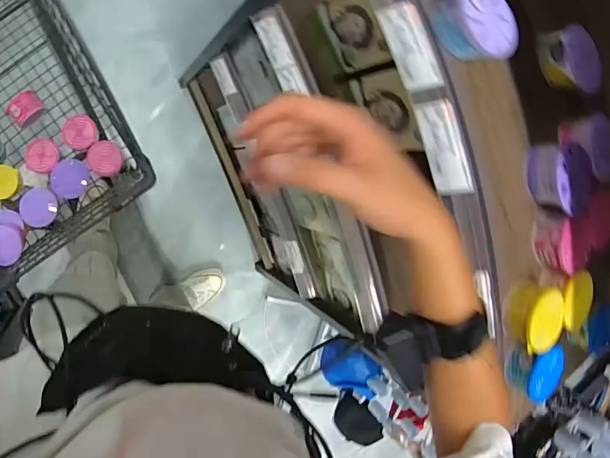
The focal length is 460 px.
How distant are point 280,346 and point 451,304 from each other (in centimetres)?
126.5

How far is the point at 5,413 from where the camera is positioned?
0.369m

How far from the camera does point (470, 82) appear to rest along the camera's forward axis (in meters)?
0.429

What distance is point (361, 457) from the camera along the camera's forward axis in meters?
1.830

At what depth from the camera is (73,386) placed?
0.352 metres

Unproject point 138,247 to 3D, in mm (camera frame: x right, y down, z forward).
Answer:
(-502, 51, 1329)

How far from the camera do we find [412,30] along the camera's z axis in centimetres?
41.0

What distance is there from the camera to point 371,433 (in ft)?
3.657

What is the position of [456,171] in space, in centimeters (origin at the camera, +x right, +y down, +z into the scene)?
(15.6, -6.0, 44.9)

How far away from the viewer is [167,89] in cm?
130.5

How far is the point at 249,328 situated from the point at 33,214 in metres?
0.918

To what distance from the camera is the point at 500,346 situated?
0.502 meters

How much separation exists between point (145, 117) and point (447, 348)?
118.4cm

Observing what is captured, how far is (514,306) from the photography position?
49.5cm

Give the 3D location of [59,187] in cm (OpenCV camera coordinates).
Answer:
(-45.0, -8.7, 76.8)

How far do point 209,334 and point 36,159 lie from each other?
1.771 ft
